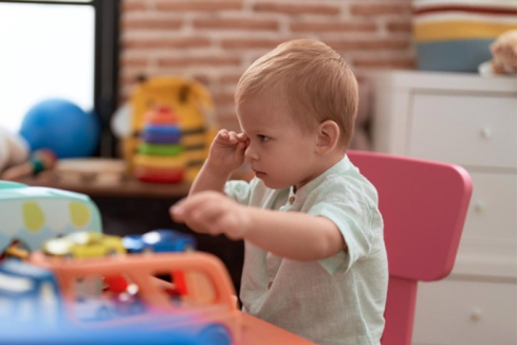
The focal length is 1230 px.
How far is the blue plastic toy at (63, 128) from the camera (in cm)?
379.4
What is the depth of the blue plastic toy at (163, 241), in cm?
150.4
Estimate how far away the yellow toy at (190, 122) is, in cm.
373.1
